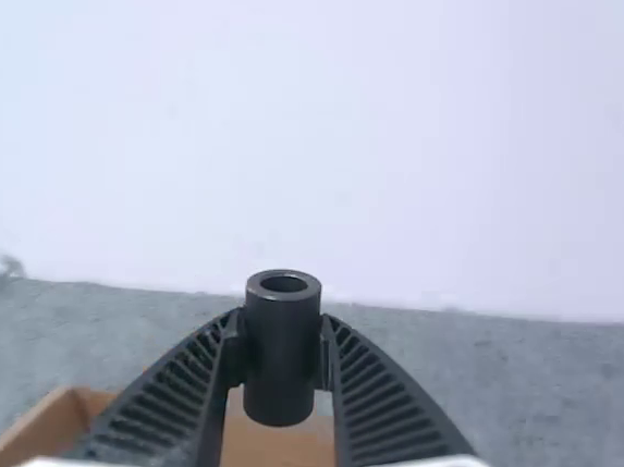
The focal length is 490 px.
(1) Calculate the distance from the spot at pixel x=555, y=332 to the sleeve seen at x=283, y=355.
a) 54.0 centimeters
b) 26.2 centimeters
Solution: b
(2) Is the gap between the camera and the spot at pixel x=404, y=139 smaller than 75 centimeters?
a) Yes
b) No
Solution: a
(3) How far is the spot at pixel x=46, y=136 from the spot at pixel x=32, y=47?
a) 6.3 centimeters
b) 3.3 centimeters
Solution: a
